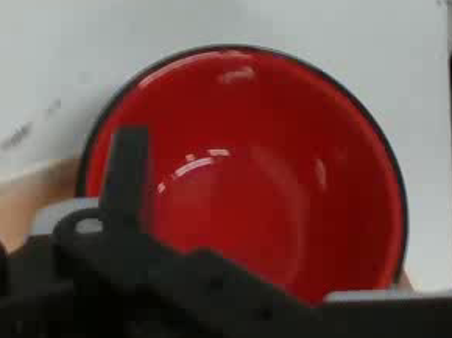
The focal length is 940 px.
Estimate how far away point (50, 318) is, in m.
0.128
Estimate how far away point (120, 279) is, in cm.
12.1
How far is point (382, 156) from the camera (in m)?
0.465
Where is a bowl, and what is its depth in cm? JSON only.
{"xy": [276, 175], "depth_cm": 50.3}
